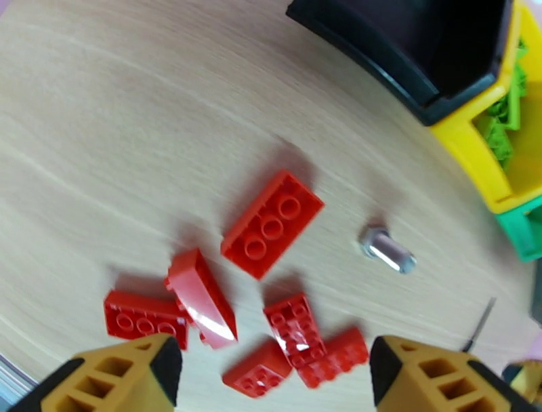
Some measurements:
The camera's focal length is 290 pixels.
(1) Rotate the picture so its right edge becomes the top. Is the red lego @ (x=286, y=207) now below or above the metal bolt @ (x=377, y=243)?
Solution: Below.
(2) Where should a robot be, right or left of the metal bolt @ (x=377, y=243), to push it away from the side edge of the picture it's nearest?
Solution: Right.
